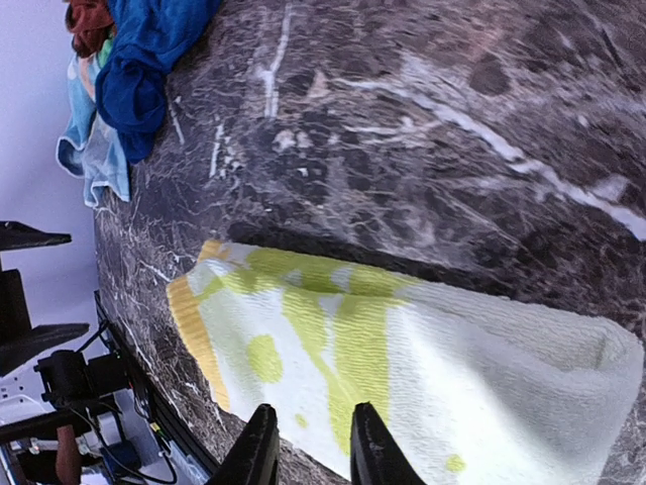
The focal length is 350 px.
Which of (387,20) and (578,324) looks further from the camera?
(387,20)

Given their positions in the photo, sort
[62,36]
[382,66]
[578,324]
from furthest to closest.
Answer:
[62,36], [382,66], [578,324]

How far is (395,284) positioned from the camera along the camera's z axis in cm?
13.9

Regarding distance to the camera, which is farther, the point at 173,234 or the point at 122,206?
the point at 122,206

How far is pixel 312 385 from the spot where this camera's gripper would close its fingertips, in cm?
7.6

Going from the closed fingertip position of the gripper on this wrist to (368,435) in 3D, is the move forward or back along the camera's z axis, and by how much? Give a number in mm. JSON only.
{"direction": "back", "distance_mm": 22}

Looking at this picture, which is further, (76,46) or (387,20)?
(76,46)

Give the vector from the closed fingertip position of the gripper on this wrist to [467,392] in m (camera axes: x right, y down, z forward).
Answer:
(0.054, 0.000, 0.012)

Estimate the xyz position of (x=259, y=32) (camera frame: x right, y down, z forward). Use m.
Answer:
(-0.033, -0.131, 0.186)

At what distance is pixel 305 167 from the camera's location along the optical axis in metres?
0.176

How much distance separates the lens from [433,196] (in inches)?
5.18

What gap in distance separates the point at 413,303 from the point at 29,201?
2.180ft

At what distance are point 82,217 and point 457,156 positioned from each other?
67.1cm

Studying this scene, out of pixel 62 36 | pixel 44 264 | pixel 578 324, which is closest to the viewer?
pixel 578 324

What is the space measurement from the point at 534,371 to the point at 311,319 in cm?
8.9

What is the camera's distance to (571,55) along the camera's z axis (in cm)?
8.4

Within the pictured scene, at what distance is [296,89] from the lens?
0.173m

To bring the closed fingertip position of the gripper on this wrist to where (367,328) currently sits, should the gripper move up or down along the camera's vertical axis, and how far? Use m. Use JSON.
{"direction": "up", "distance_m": 0.019}

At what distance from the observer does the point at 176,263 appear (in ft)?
0.975

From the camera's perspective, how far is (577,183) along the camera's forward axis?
0.304 feet

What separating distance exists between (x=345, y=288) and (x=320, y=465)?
14.1 centimetres

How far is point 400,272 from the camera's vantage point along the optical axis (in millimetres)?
147

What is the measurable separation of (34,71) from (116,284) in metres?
0.411

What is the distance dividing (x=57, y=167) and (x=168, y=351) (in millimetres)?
429

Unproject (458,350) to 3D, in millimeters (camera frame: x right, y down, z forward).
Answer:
(50, 37, 109)

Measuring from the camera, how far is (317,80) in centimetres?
16.2

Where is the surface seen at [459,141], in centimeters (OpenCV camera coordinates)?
(5.6, -3.9, 12.1)
